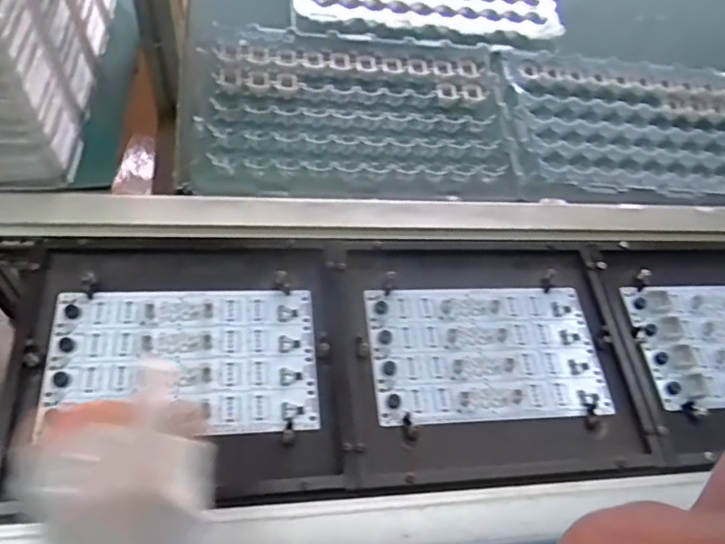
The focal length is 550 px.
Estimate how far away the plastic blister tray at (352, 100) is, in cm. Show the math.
Edges: (192, 116), (506, 126)
Real span ≈ 34.4 cm
Span in the image = √((506 - 192)² + (126 - 116)²) = 314 px
Distance = focal length · real span / span in the image = 550 · 34.4 / 314 = 60.3 cm
